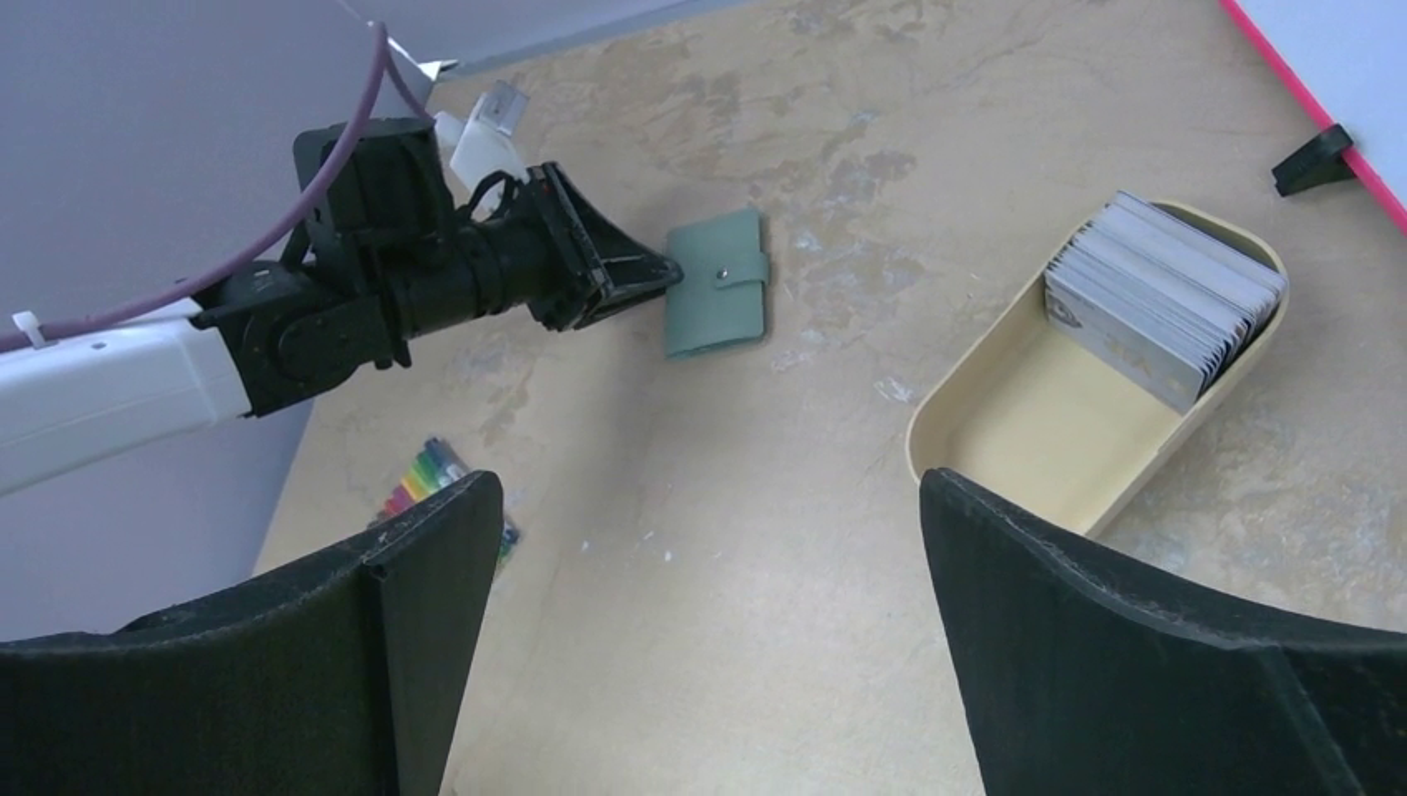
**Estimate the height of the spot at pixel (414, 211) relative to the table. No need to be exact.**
Roughly 0.20 m

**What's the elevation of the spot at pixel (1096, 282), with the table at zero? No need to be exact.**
Roughly 0.06 m

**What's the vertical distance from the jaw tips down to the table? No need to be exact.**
Roughly 0.28 m

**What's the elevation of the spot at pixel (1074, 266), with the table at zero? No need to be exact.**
Roughly 0.06 m

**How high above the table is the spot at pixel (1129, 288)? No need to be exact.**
Roughly 0.06 m

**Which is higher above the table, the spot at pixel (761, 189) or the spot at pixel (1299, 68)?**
The spot at pixel (1299, 68)

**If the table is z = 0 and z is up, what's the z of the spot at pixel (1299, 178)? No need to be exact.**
Roughly 0.02 m

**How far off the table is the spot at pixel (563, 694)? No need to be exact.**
Roughly 0.00 m

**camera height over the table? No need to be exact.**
Roughly 0.41 m

